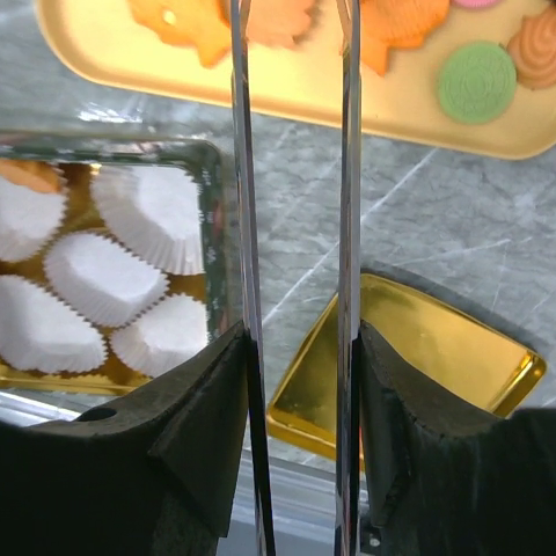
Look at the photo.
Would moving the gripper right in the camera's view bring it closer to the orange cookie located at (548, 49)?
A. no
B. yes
B. yes
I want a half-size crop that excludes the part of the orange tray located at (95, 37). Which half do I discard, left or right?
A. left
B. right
A. left
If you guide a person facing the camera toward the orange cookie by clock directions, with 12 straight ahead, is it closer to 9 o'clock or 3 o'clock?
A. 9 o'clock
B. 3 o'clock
A. 9 o'clock
